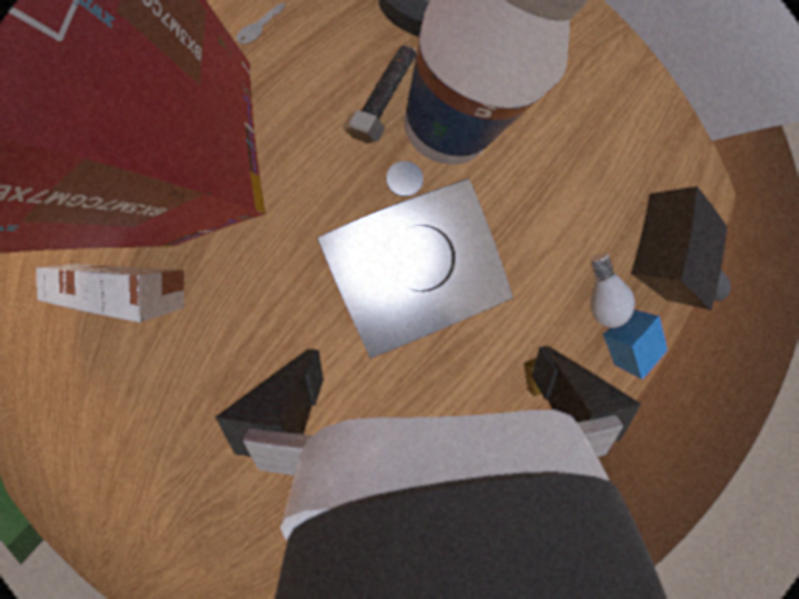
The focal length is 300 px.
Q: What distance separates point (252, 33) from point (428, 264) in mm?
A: 199
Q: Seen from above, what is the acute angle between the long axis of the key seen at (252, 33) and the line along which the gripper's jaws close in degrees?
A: 60
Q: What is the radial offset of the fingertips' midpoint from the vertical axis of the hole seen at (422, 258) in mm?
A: 42
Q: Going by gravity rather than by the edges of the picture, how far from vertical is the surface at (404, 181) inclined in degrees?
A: 90
